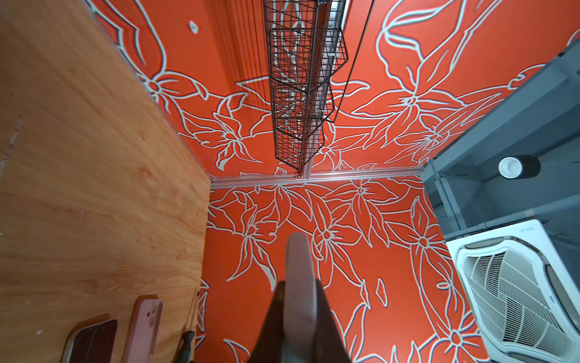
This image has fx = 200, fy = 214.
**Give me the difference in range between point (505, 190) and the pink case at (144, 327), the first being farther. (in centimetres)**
190.9

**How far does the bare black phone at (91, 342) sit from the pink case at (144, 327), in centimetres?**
12.4

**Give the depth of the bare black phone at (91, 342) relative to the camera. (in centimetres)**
27.3

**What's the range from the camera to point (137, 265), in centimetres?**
37.9

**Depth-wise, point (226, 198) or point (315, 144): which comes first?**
point (315, 144)

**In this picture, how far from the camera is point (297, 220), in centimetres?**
83.4

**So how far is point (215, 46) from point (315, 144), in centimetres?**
38.9

